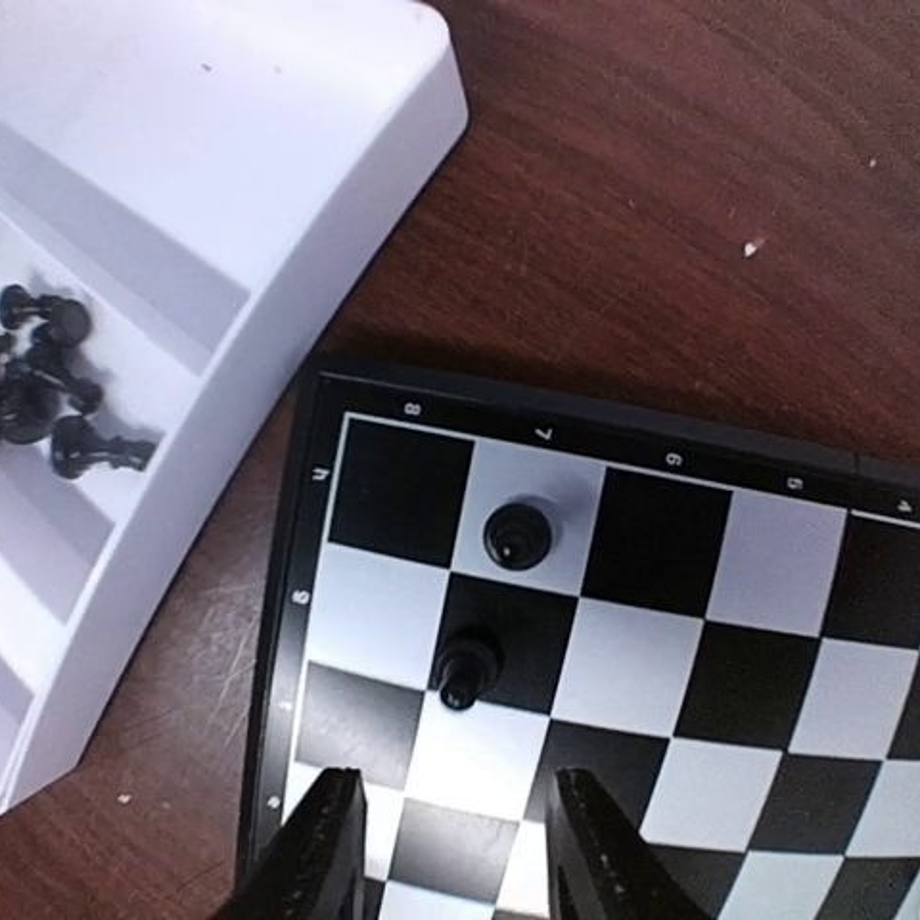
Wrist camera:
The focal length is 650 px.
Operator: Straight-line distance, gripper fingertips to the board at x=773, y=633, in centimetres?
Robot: That's about 9.4 cm.
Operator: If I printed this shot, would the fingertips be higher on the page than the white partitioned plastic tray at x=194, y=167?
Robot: No.
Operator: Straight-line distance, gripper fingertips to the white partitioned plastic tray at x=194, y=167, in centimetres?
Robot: That's about 18.8 cm.
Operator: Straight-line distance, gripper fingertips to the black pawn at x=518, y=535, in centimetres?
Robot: That's about 6.7 cm.
